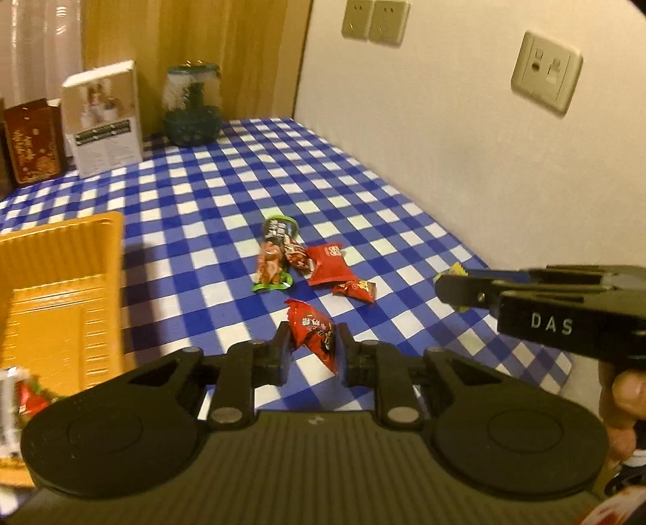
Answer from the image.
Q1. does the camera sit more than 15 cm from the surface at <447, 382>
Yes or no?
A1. no

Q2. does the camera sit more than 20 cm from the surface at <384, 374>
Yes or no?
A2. no

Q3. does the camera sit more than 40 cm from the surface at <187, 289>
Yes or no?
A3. no

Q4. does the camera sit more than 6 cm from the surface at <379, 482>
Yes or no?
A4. no

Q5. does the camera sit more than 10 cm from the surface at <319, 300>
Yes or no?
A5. yes

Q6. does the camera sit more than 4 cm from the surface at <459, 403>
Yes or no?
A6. yes

